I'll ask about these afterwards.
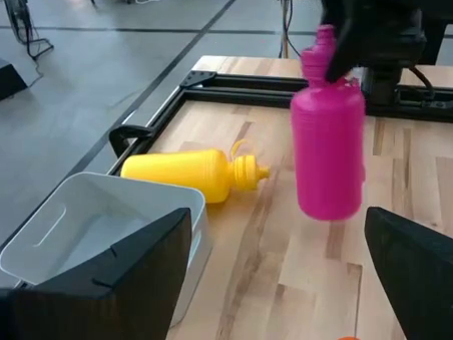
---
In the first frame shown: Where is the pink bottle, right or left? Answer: Right
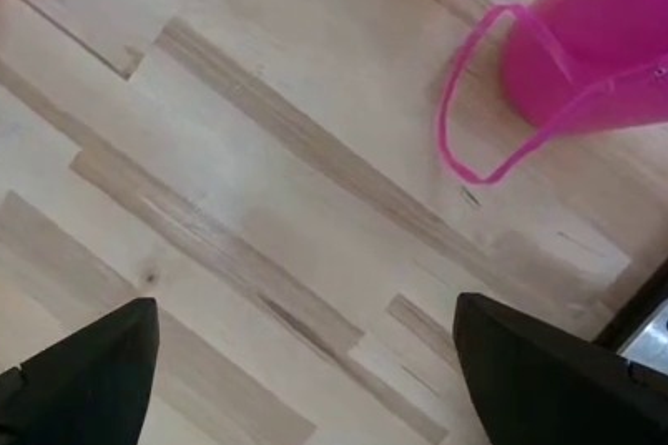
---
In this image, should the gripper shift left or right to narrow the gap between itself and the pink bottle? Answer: Right
